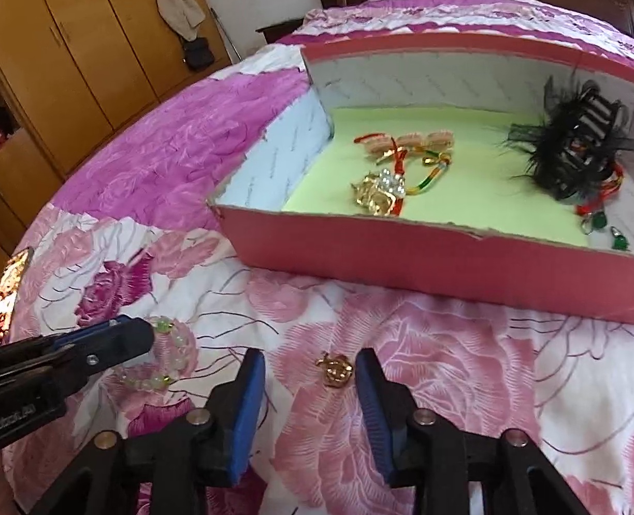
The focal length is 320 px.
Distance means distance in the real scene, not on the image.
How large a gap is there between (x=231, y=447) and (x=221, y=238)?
0.15 metres

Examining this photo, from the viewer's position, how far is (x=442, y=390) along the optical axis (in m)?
0.11

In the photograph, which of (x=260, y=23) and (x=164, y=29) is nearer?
(x=164, y=29)

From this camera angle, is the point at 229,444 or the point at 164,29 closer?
the point at 229,444

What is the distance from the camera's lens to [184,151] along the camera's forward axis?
0.32m

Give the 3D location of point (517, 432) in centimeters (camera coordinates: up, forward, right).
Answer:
(-4.6, 6.4, 5.5)

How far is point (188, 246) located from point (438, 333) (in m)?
0.17

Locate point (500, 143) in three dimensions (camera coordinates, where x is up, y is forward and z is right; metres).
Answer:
(0.087, 0.198, 0.136)

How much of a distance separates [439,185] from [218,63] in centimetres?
239.8

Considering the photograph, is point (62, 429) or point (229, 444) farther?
point (62, 429)

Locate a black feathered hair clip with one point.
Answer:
[571, 146]

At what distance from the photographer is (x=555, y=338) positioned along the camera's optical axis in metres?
0.10

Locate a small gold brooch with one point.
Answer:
[335, 369]

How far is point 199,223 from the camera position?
223 millimetres

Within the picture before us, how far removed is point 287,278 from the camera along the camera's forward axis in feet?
0.55

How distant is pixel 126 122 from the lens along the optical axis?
1525mm

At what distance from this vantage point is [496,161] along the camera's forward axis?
0.19m

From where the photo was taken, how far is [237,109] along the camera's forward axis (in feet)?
1.25

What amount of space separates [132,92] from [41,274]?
1.81 meters

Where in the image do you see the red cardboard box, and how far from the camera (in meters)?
(462,265), 0.112 meters
